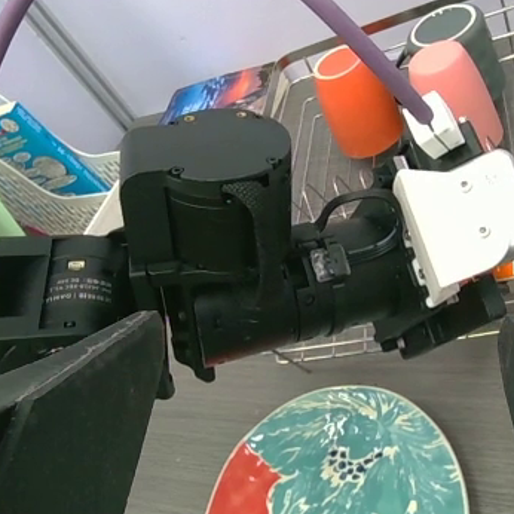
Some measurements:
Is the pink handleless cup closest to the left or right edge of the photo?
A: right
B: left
A: right
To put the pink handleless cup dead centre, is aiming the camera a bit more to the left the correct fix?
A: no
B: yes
A: no
